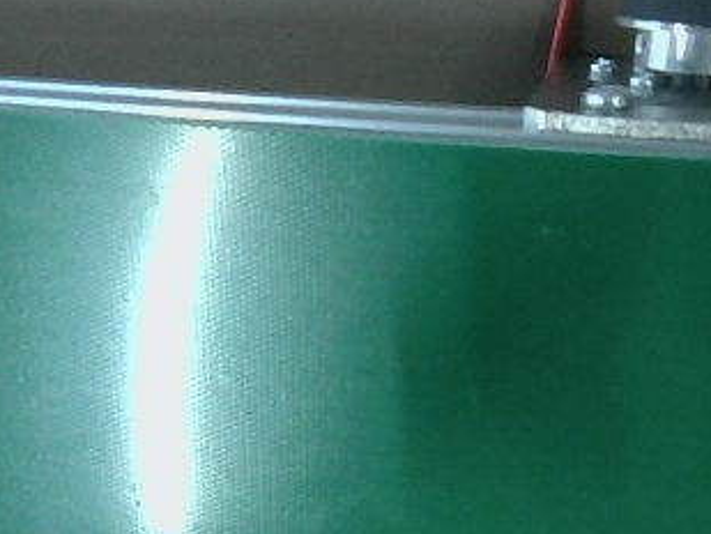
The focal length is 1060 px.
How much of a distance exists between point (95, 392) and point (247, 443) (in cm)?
2.9

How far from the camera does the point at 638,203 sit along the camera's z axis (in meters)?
0.154

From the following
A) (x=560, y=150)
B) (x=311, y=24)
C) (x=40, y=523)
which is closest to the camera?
(x=560, y=150)

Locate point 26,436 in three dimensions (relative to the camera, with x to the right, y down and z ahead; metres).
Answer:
(-0.059, 0.031, 0.195)

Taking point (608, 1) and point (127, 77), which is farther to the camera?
point (127, 77)

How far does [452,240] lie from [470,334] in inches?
0.62

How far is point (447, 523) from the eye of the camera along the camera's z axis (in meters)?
0.178

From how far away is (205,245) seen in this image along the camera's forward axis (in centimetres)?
17.5

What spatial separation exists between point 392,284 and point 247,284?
0.96 inches

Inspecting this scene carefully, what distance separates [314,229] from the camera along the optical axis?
0.169 m

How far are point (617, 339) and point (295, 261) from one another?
0.052m

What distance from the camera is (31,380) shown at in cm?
19.2

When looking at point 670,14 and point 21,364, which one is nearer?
point 670,14

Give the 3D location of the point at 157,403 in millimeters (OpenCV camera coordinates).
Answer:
(-34, 24, 186)

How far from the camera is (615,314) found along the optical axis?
0.526 ft

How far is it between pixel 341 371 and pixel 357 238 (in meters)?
0.023

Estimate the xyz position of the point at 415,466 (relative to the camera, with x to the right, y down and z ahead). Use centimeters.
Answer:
(1.0, 3.3, 17.7)

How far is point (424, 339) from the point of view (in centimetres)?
17.0

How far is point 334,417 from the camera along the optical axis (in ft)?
0.584

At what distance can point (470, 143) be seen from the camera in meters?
0.158

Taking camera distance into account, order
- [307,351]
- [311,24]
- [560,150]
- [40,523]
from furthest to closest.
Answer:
[311,24] → [40,523] → [307,351] → [560,150]

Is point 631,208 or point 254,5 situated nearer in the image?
point 631,208

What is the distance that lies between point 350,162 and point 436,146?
0.045 ft
